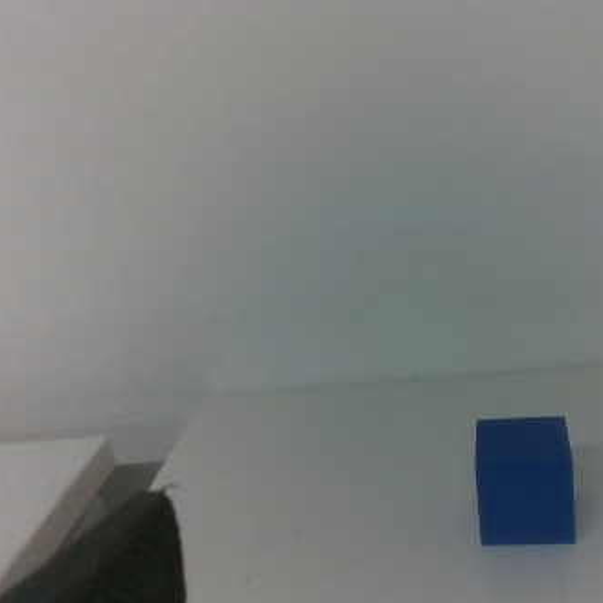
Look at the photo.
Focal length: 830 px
Jaw opening for the blue cube in metres? No need to be exact. -> 0.05 meters
